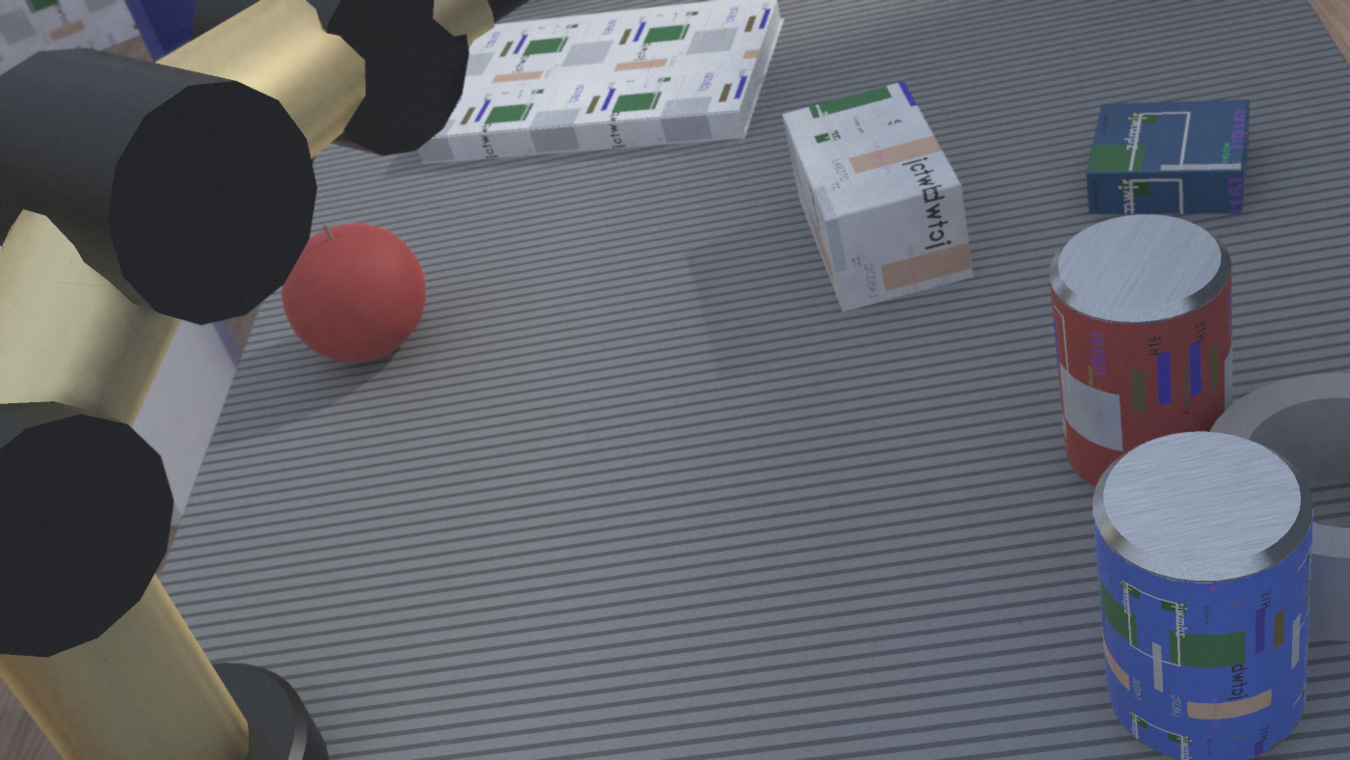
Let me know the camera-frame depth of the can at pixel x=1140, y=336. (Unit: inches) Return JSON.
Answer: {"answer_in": 25.3}
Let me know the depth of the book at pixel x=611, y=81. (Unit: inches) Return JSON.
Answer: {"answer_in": 42.7}
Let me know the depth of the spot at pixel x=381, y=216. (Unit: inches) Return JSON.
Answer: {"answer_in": 41.6}
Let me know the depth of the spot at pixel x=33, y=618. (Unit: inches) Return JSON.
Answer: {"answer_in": 21.4}
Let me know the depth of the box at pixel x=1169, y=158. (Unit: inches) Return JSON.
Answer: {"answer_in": 33.7}
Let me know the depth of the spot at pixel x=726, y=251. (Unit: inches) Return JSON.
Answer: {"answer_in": 36.7}
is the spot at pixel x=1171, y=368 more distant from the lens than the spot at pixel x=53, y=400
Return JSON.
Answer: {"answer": true}
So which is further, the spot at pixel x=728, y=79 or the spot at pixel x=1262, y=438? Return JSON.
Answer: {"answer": "spot at pixel x=728, y=79"}
